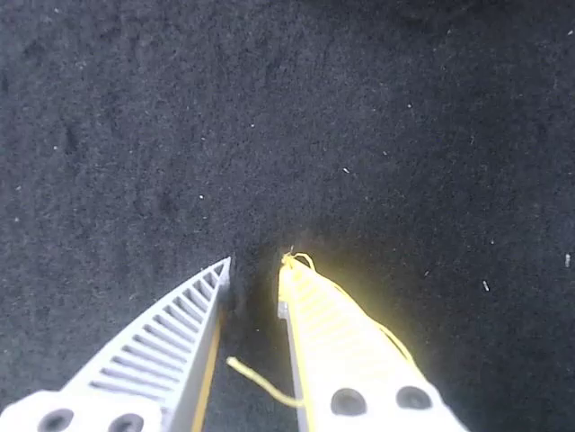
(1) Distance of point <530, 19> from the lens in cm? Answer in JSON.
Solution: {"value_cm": 14.0}
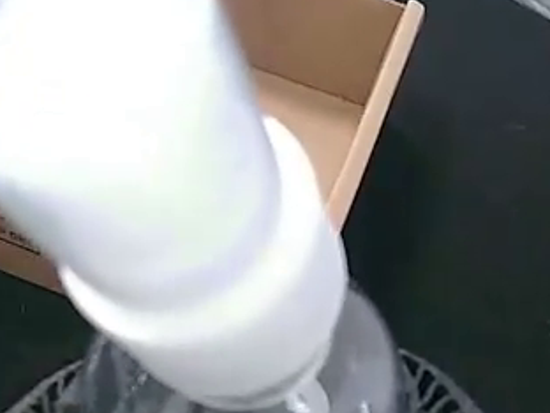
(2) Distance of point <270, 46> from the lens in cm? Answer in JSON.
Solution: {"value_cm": 32.9}
